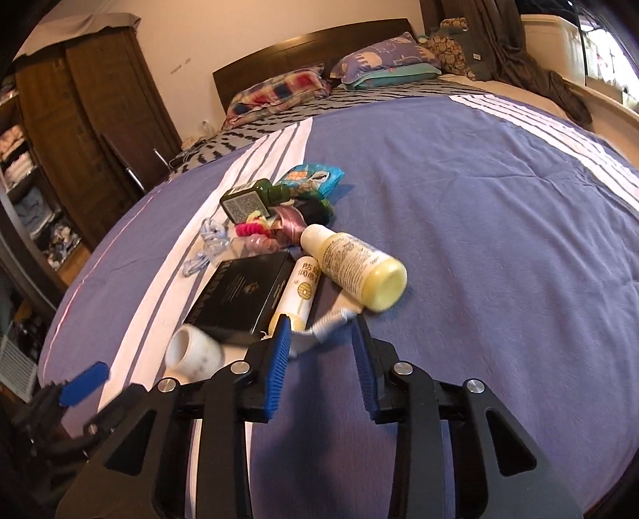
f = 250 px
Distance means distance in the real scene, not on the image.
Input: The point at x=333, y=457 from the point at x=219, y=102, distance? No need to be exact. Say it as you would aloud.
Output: two hundred eight centimetres
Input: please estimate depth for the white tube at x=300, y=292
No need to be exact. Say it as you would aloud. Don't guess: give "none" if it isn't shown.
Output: fifteen centimetres
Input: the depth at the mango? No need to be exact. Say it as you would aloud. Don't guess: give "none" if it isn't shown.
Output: none
